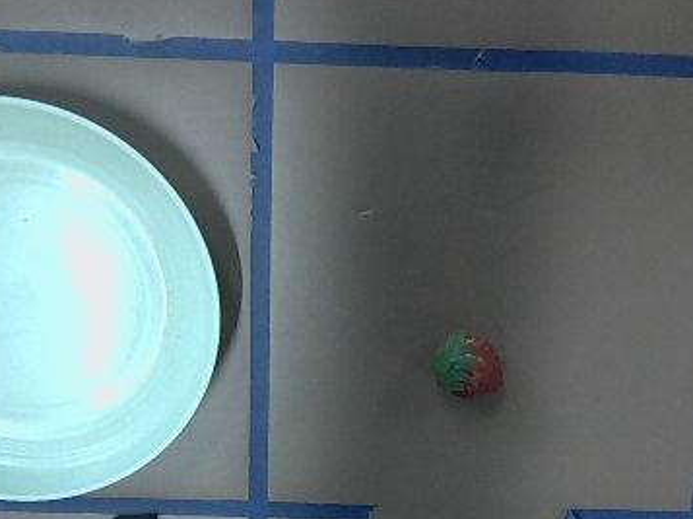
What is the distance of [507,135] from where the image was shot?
1.413ft

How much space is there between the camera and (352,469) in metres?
0.474

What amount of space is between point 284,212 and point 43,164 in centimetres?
11.3

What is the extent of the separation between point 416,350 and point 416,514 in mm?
93

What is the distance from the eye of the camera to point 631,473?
0.475 metres

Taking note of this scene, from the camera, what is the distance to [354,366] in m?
0.460

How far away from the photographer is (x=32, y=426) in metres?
0.461

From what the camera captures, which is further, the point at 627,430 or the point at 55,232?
the point at 627,430

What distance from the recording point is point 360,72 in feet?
1.391

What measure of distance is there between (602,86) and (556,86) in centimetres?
2.2

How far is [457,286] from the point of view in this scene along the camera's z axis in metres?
0.449

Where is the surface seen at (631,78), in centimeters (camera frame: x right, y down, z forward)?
(13.2, -8.4, 42.4)

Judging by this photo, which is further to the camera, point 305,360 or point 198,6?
point 305,360

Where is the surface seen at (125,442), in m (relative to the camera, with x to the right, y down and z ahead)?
(-0.111, 0.092, 0.454)

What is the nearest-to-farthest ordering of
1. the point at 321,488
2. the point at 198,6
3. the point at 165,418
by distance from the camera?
1. the point at 198,6
2. the point at 165,418
3. the point at 321,488

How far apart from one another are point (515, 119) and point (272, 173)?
0.384ft

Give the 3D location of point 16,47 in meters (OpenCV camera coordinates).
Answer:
(-0.149, -0.096, 0.421)

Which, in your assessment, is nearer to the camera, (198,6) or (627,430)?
(198,6)

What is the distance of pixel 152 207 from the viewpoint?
0.427 m

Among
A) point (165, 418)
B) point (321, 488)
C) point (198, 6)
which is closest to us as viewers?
point (198, 6)

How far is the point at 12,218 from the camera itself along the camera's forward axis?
43.6cm

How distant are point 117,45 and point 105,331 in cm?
13.6

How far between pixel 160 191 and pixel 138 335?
7.6cm
